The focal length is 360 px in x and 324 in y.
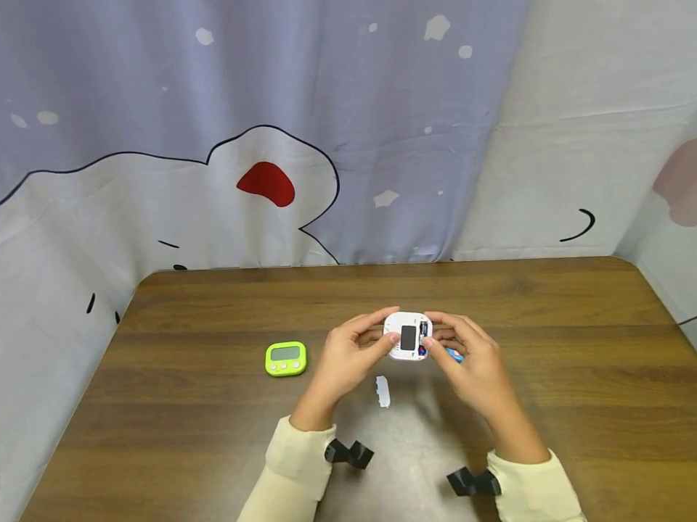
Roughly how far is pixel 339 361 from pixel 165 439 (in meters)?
0.35

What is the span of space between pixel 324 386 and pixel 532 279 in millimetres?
504

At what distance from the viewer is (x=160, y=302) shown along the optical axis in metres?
0.73

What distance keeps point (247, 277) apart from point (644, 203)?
763 mm

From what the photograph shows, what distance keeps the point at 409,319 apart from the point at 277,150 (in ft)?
1.10

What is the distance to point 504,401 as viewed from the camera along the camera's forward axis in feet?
1.28

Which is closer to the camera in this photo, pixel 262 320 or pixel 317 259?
pixel 262 320

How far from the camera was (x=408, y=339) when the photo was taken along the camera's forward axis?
0.46m

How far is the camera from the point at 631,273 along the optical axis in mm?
714

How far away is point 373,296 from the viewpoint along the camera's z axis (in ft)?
2.30

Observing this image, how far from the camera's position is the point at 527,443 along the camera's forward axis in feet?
1.26

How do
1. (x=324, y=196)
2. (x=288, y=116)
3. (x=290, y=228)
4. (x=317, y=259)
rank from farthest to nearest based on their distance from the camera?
(x=317, y=259)
(x=290, y=228)
(x=324, y=196)
(x=288, y=116)

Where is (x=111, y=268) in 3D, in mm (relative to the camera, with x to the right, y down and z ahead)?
(-468, 16, 682)

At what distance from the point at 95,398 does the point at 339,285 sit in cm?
48.4

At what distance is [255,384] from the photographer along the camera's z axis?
58.8cm

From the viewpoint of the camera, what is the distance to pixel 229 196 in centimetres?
61.5

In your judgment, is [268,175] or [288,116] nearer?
[288,116]

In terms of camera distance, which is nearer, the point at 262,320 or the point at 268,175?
the point at 268,175

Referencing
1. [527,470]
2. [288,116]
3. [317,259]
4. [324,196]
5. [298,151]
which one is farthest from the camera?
[317,259]

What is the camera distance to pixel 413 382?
22.81 inches

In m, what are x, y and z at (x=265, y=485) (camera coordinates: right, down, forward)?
(-0.093, 0.280, 0.396)

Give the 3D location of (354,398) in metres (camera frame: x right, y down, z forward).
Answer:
(0.009, 0.240, 0.564)

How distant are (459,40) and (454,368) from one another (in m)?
0.44
